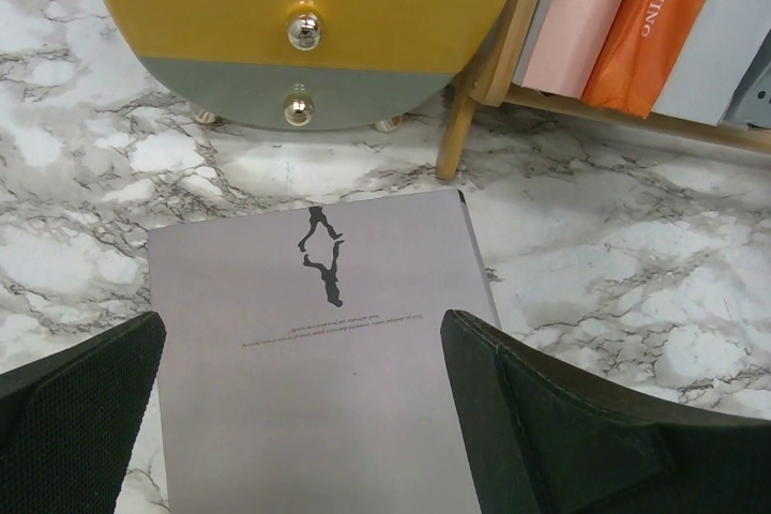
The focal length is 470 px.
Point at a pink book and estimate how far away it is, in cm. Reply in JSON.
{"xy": [558, 42], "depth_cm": 25.3}
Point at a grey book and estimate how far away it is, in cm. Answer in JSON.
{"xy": [305, 295], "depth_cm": 24.0}
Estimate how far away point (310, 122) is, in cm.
36.8
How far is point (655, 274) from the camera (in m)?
0.389
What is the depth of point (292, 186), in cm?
38.4
